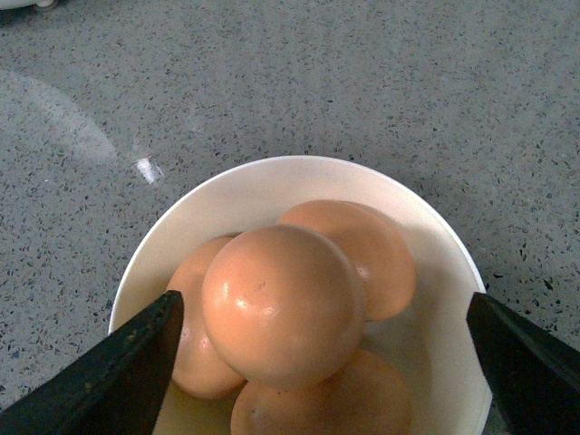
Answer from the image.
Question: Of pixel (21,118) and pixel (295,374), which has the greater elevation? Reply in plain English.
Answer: It's pixel (295,374).

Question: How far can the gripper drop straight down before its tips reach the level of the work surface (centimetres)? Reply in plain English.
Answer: The drop is 5.9 centimetres.

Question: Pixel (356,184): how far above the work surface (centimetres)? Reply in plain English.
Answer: It's 4.6 centimetres up.

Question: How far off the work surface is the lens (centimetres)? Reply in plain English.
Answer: It's 15.9 centimetres up.

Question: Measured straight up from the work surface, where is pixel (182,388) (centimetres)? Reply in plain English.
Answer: Its height is 3.3 centimetres.

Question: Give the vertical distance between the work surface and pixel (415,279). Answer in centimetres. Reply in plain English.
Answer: Its height is 3.2 centimetres.

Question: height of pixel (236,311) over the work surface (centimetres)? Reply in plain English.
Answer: Its height is 7.8 centimetres.

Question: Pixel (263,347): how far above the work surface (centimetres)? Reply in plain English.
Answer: Its height is 7.5 centimetres.

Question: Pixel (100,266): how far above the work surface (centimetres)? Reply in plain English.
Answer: Its height is 0.0 centimetres.

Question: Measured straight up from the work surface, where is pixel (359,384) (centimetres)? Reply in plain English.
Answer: It's 4.1 centimetres up.

